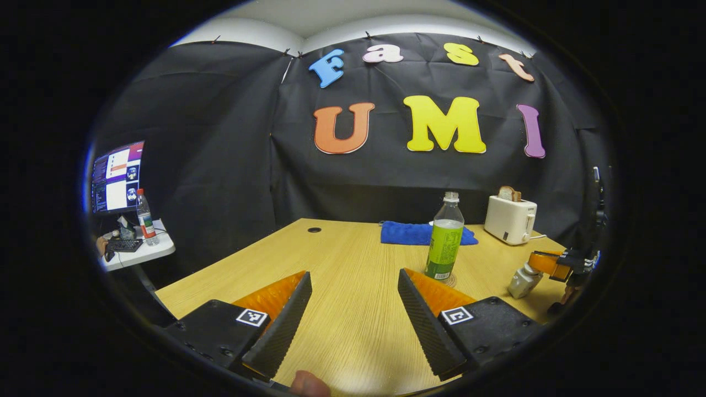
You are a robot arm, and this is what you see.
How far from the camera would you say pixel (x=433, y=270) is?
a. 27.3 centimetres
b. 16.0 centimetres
a.
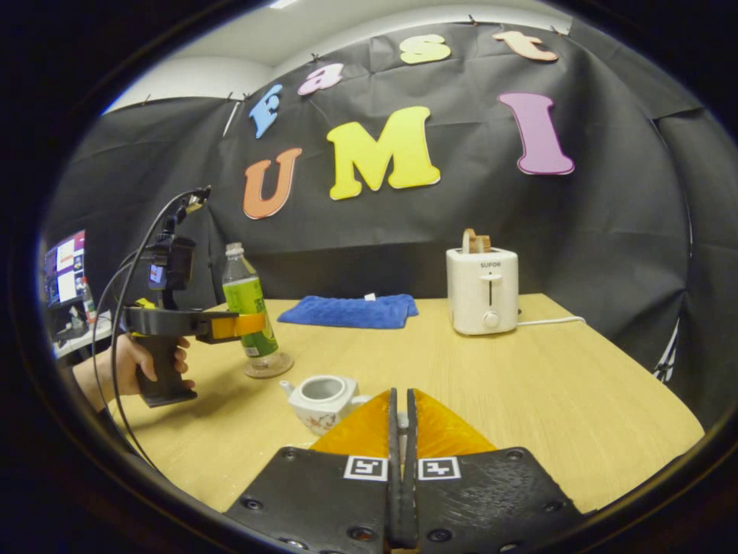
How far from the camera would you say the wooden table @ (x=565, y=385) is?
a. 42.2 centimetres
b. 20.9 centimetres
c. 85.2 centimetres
b.
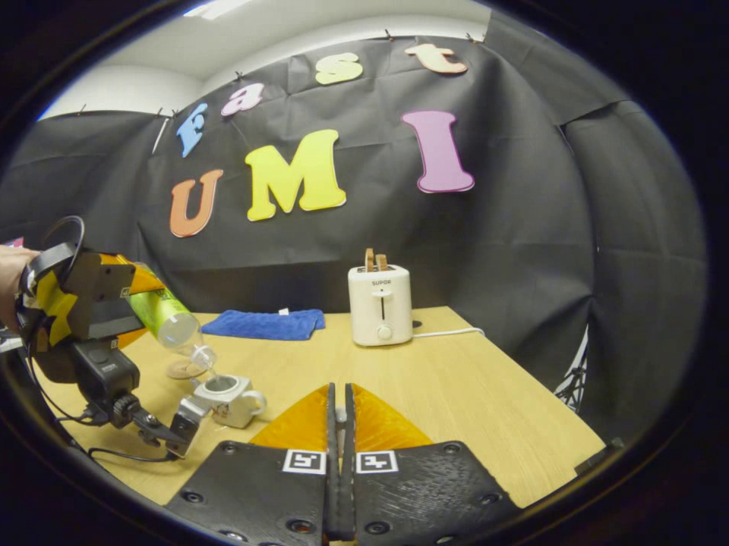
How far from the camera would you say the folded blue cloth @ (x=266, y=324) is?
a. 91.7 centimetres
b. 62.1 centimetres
b.
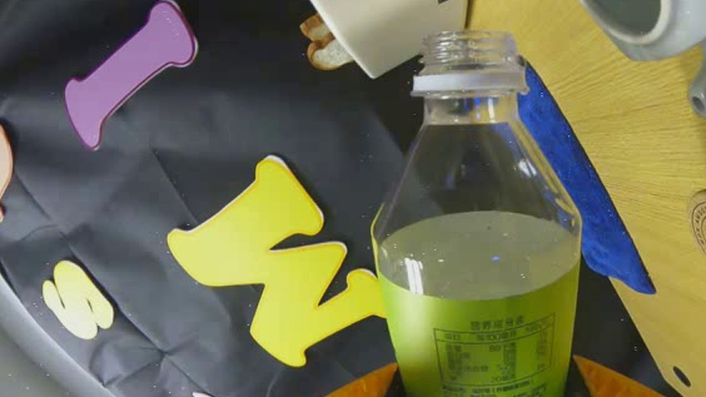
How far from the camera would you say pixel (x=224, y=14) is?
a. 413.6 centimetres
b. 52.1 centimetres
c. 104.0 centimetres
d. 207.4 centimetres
b.
